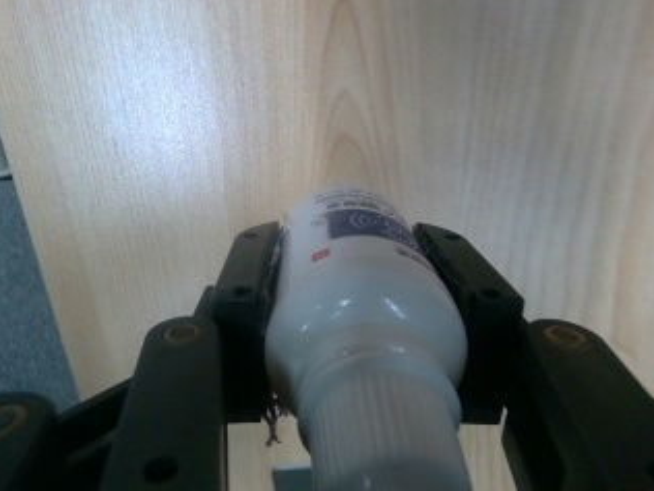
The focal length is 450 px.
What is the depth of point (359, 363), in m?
0.062
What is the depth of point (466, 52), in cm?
15.5
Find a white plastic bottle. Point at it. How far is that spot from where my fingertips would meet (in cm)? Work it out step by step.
Where the fingertips would meet: pixel (337, 268), depth ≈ 11.2 cm
White plastic bottle: pixel (365, 336), depth ≈ 6.5 cm
Ahead = object depth - fingertip depth = 6.5 - 11.2 = -4.7 cm
Right of the fingertips ≈ 0.0 cm
Down from the fingertips ≈ 0.7 cm
Straight-line distance = √(ahead² + right² + down²) = √((-4.7)² + 0.0² + 0.7²) = 4.8 cm
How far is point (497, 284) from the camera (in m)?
0.077
